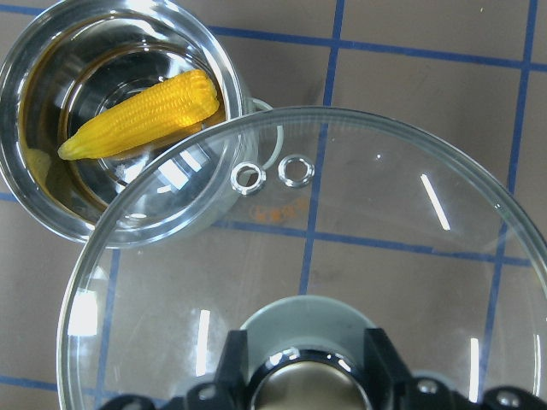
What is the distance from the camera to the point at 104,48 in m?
0.419

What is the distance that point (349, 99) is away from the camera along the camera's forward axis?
488 mm

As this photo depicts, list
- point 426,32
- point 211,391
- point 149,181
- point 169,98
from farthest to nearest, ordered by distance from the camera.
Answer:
point 426,32, point 169,98, point 149,181, point 211,391

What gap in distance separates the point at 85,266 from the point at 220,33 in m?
0.372

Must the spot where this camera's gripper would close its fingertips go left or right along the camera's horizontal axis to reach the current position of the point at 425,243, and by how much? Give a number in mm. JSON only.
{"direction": "right", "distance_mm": 159}

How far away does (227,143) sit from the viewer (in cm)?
21.9

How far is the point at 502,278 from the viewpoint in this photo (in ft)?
1.485

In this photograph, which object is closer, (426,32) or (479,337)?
(479,337)

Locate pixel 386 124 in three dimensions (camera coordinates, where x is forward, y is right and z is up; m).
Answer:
(0.206, 0.056, 0.041)

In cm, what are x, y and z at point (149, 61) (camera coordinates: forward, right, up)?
(44.2, -14.4, 15.9)

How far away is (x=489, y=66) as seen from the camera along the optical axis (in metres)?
0.482

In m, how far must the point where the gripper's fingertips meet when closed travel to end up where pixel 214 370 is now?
0.102

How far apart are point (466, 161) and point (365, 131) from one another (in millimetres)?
53

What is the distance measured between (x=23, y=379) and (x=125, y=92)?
393 mm

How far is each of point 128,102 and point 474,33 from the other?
0.416 metres

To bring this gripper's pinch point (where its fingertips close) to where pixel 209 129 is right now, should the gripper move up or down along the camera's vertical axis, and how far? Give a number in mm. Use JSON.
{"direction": "up", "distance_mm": 99}

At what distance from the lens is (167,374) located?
0.752 feet

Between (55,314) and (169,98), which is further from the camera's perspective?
(55,314)

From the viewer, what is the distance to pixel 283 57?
0.489 metres

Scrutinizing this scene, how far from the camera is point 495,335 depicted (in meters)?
0.420

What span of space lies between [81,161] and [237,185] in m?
0.293

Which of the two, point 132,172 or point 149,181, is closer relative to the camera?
point 149,181

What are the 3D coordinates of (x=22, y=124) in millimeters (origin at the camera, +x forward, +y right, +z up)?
(387, -252, 77)

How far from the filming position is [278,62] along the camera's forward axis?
48.9cm

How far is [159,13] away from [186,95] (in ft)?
0.257

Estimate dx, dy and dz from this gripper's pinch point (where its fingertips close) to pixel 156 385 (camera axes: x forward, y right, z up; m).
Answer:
(0.065, -0.080, -0.044)

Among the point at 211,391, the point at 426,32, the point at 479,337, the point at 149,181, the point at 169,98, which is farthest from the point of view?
the point at 426,32
